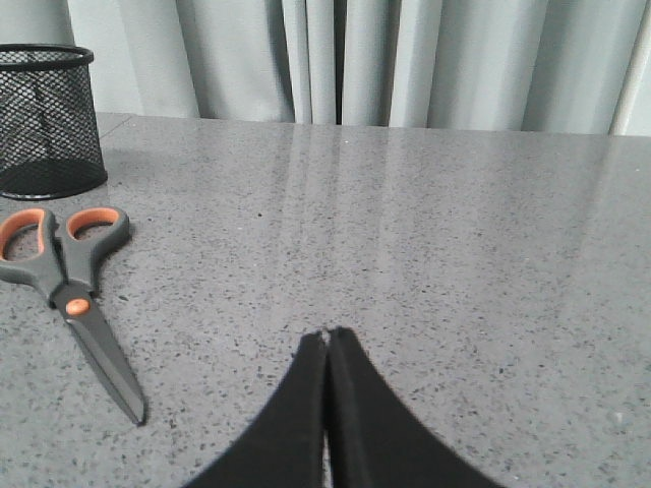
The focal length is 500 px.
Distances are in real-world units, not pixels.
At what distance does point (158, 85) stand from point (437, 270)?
17.18 inches

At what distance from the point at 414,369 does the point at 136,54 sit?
0.502 m

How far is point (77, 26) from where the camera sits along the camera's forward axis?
56.5 cm

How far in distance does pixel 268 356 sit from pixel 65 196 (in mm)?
241

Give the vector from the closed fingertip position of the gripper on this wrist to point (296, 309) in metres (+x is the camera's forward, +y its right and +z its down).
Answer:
(0.142, -0.018, 0.008)

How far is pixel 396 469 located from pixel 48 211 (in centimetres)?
32.3

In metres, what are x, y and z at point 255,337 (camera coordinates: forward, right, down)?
(0.239, -0.035, 0.050)

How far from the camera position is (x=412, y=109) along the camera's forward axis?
2.006 ft

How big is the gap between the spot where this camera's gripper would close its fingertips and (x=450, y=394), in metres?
0.112

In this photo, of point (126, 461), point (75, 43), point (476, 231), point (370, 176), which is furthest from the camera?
point (75, 43)

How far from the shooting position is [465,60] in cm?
59.7

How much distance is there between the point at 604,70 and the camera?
0.576 m

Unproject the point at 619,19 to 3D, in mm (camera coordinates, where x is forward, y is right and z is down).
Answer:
(550, 319, -234)

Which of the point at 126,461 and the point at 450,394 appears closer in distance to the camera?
the point at 126,461

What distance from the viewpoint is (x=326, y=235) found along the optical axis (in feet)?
1.103

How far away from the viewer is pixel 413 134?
1.867ft

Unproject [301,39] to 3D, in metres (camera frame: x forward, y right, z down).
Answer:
(0.573, -0.032, -0.223)

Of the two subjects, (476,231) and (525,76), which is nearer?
(476,231)

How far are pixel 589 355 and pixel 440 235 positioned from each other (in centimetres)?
12.9

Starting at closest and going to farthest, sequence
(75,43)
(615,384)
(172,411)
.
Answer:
(172,411) < (615,384) < (75,43)

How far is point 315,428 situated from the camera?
7.5cm

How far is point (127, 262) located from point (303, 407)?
24.5cm

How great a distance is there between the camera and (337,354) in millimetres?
99

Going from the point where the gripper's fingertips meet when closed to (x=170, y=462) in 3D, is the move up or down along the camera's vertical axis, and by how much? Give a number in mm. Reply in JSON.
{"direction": "down", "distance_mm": 49}

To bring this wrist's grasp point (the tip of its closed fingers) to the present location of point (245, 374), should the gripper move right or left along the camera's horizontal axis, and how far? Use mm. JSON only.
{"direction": "left", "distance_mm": 37}

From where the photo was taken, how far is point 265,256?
30.8 cm

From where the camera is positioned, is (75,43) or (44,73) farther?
(75,43)
